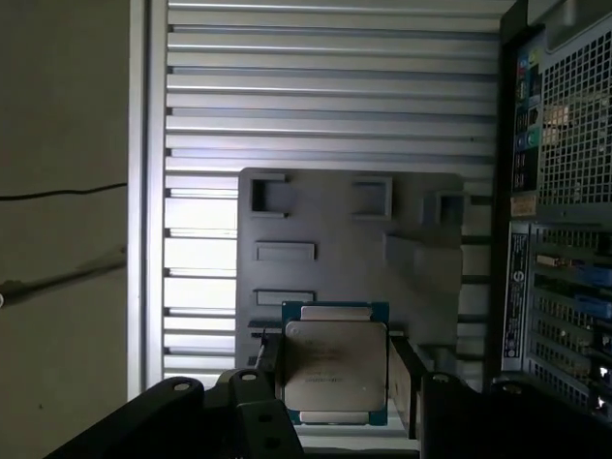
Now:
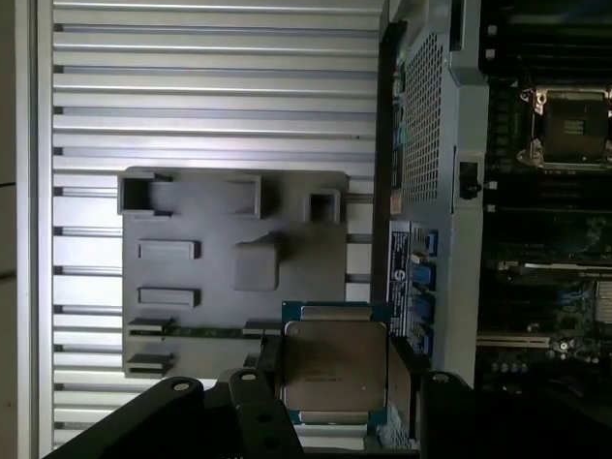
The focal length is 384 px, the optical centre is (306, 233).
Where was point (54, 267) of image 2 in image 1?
[164, 269]
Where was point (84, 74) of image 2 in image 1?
[198, 74]
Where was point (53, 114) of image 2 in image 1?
[166, 115]
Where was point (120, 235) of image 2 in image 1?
[234, 237]
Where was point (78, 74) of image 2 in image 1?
[193, 74]
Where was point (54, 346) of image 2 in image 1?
[164, 348]
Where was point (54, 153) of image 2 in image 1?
[166, 154]
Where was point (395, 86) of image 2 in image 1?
[521, 89]
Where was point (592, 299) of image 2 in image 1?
out of view
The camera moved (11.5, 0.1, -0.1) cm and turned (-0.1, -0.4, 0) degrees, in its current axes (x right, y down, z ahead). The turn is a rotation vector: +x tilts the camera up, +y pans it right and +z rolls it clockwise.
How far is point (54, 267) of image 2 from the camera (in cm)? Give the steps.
Same point in image 1: (164, 269)
Lens distortion: small
Corrected for the turn = (164, 269) rotated by (0.1, 0.4, 0) degrees = (167, 268)
Parallax in x = 167 − 54 = 113 px
Pixels from centre = 167 − 306 = -139 px
Depth = (focal length × move right − pixels from centre × move ahead) / parallax = (384 × 11.5 − (-139) × (-0.1)) / 113 = (4416 − 13.9) / 113 = 4402.1 / 113 = 39.0 cm
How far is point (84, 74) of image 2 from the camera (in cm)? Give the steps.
Same point in image 1: (198, 74)
Lens distortion: small
Corrected for the turn = (198, 74) rotated by (0.1, 0.4, 0) degrees = (201, 74)
Parallax in x = 201 − 84 = 117 px
Pixels from centre = 201 − 306 = -105 px
Depth = (focal length × move right − pixels from centre × move ahead) / parallax = (384 × 11.5 − (-105) × (-0.1)) / 117 = (4416 − 10.5) / 117 = 4405.5 / 117 = 37.7 cm
